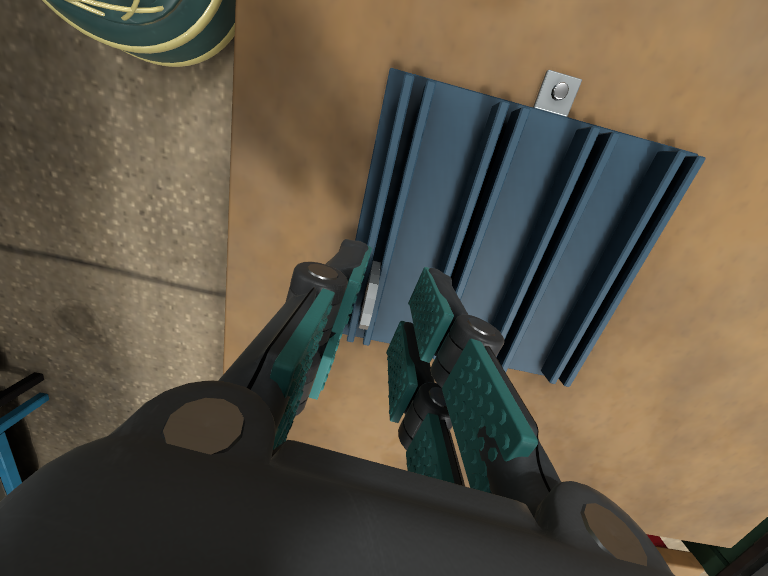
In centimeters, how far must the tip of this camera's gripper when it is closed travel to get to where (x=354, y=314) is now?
11.0

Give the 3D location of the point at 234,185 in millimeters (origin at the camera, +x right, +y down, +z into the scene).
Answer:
(-111, -76, 221)

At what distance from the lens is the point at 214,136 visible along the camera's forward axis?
983 mm

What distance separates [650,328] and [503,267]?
0.150 m

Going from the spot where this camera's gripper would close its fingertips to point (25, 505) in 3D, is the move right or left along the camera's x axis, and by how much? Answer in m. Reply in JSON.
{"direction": "left", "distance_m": 0.025}

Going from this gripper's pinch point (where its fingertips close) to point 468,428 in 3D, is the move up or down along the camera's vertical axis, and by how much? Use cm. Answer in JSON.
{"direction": "down", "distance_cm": 2.0}

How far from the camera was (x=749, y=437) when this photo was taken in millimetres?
310

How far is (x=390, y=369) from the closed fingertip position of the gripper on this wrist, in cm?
2.4

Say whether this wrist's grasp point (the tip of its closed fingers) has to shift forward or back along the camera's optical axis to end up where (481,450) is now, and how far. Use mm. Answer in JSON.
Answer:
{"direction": "back", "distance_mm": 64}

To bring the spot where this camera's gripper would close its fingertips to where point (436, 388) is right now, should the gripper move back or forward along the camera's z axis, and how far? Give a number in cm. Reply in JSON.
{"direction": "back", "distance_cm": 2.2}

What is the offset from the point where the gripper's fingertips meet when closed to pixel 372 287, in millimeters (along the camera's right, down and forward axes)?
(-5, -14, 65)

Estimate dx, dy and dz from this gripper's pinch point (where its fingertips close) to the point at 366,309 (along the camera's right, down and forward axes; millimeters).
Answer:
(-9, 0, 63)

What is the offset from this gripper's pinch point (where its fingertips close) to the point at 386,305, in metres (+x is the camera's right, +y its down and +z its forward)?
(0.004, 0.001, 0.124)

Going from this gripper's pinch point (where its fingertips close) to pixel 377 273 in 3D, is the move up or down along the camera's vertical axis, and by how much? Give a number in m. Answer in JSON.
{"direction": "up", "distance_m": 0.024}

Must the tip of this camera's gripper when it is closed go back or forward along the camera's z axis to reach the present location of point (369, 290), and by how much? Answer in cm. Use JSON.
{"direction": "forward", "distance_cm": 6.4}

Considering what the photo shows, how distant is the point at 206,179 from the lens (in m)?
1.034

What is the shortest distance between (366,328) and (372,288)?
0.030 metres

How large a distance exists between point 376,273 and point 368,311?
29 millimetres

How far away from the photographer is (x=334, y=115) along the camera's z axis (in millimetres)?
203

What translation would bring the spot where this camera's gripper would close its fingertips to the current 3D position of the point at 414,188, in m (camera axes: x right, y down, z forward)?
(0.024, -0.086, 0.088)
